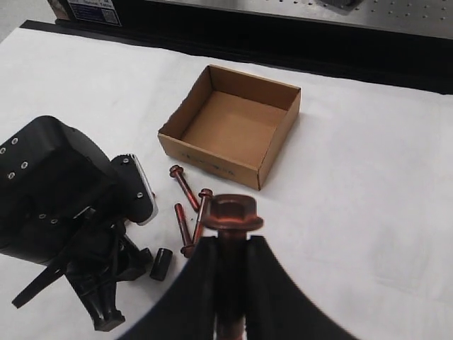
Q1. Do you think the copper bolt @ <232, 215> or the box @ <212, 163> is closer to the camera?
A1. the copper bolt

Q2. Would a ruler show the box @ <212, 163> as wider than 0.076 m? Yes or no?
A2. yes

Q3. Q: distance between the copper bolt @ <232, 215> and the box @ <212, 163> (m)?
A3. 0.344 m

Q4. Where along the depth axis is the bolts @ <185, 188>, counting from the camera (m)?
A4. 0.455 m

